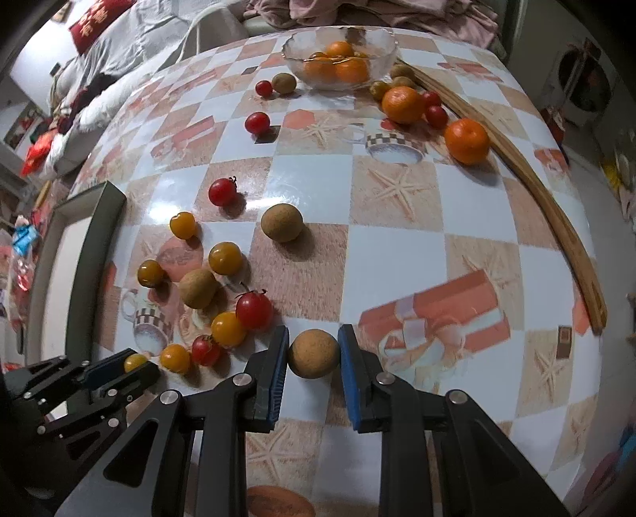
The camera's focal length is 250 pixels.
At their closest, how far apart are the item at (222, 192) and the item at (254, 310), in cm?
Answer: 7.5
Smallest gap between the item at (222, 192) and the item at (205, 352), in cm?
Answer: 9.5
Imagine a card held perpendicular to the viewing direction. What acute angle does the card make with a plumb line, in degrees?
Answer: 69
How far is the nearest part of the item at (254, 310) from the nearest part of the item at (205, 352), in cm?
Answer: 2.4
